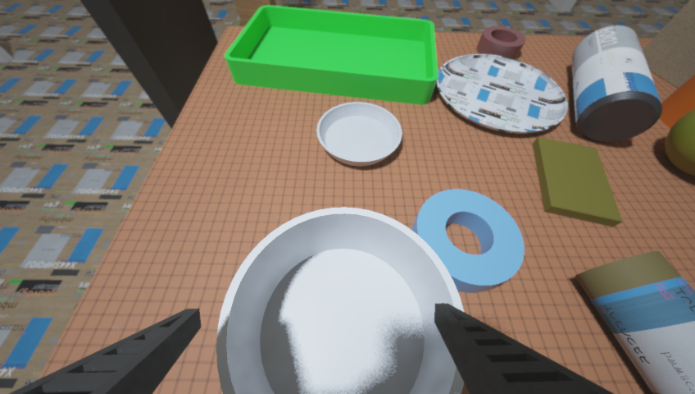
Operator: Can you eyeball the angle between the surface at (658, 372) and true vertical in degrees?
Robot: 4 deg
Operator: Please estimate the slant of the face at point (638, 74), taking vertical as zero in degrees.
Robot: 90 deg
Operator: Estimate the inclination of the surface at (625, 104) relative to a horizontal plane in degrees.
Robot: 90 deg
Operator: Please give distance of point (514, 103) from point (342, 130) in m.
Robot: 0.19 m
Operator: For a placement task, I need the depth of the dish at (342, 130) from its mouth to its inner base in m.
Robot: 0.01 m
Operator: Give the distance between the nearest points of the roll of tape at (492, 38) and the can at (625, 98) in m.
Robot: 0.05 m
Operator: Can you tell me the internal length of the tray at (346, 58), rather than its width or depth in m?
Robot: 0.21 m
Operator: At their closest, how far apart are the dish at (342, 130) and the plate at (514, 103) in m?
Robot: 0.06 m
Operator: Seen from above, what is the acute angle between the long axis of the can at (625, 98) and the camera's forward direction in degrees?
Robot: 22 deg
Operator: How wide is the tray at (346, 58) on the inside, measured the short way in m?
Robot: 0.12 m
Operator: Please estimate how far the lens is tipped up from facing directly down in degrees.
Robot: 33 deg
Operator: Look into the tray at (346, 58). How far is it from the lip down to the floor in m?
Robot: 0.02 m
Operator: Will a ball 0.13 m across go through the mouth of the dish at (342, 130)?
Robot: No
